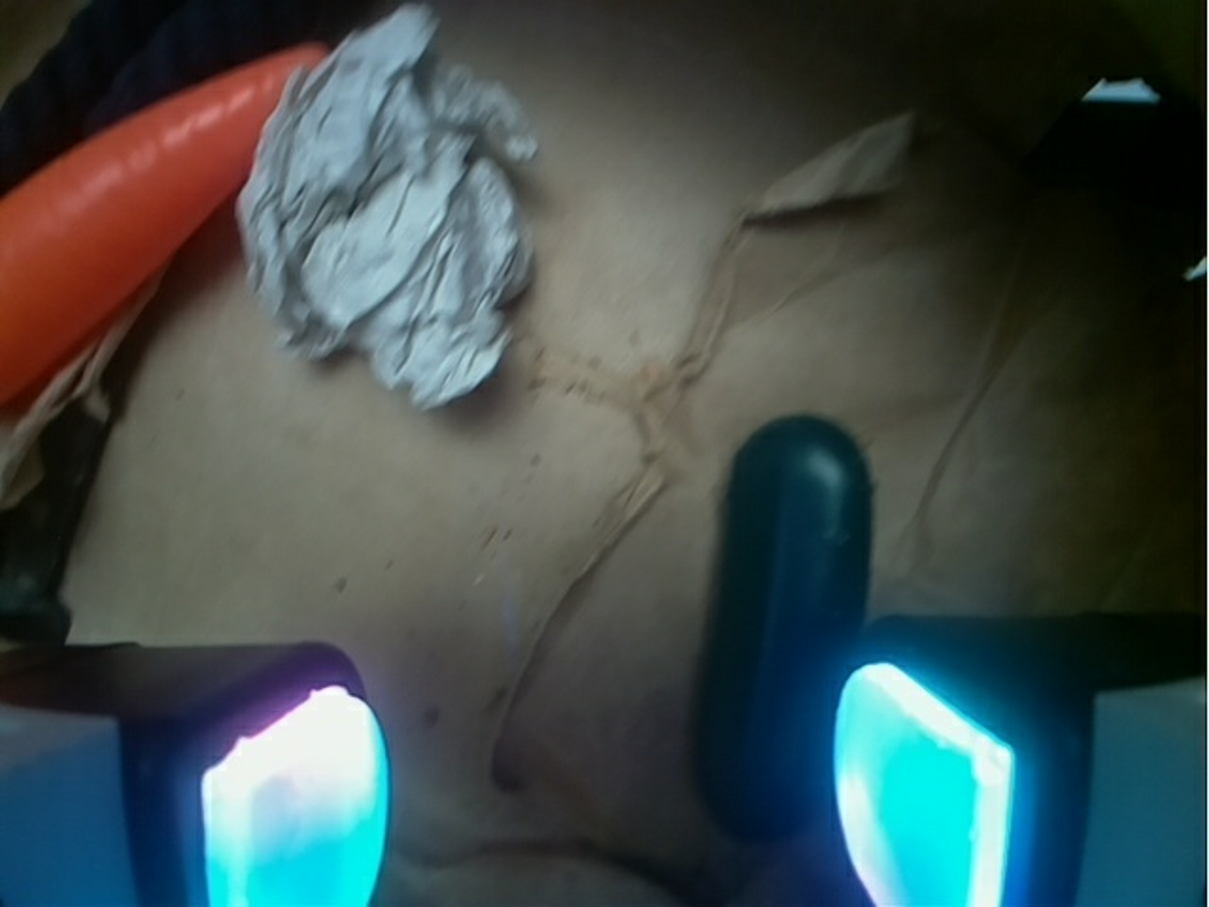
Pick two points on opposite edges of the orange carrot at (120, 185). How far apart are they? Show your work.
True size ~ 2.7 cm
Edge pixels: (80, 145), (179, 244)
Apparent size = sqrt((179 - 80)**2 + (244 - 145)**2) = 140 px
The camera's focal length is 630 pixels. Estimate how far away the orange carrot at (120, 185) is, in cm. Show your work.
Depth = focal length * true size / apparent size = 630 * 2.7 / 140 = 12.2 cm
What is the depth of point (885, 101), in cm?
12.4
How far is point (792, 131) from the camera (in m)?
0.13
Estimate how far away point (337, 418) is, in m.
0.14
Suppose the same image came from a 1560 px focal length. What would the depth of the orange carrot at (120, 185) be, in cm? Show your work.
Depth = focal length * true size / apparent size = 1560 * 2.7 / 140 = 30.1 cm
